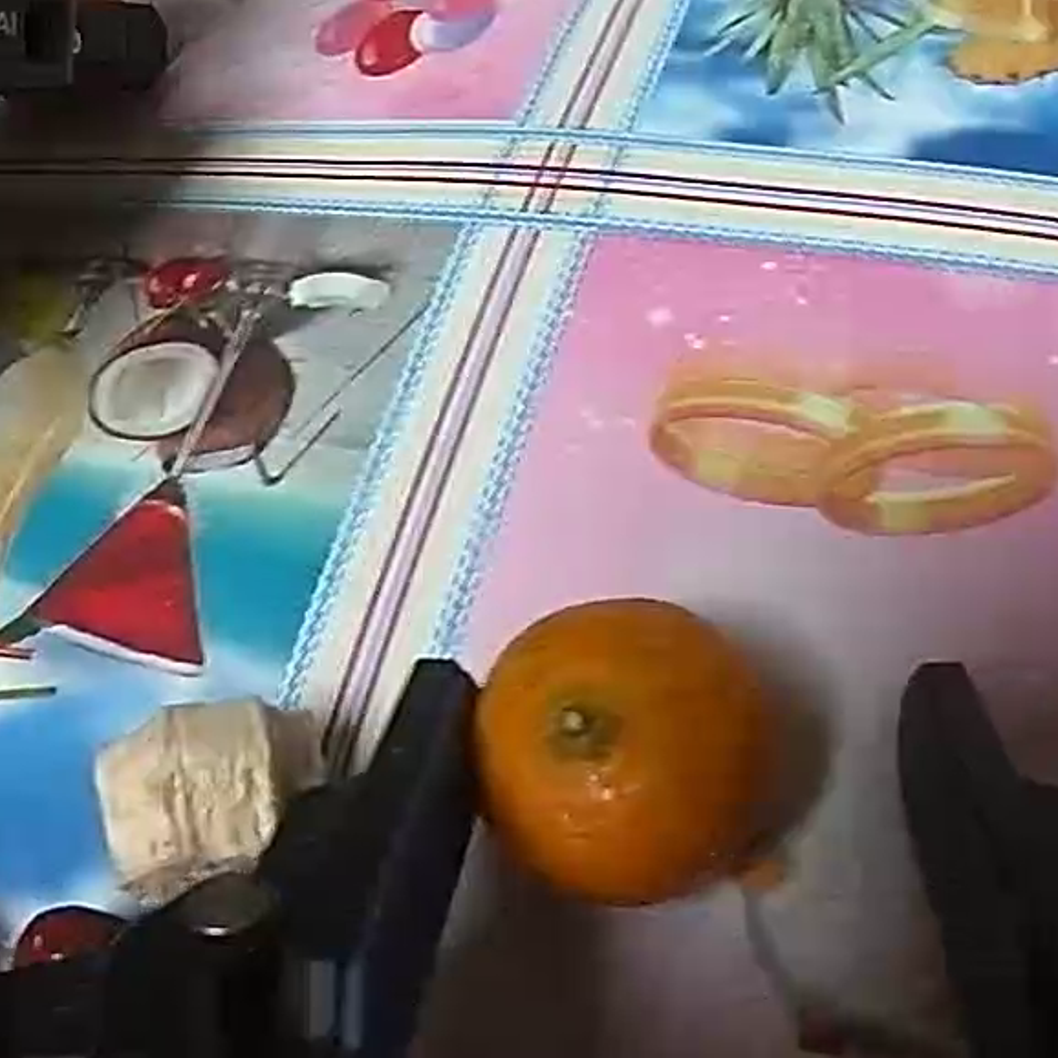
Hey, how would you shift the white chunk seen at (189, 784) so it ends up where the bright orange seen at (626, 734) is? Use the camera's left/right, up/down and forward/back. right by 47mm / up by 10mm / back by 6mm
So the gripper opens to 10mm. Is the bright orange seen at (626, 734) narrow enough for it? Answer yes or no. no
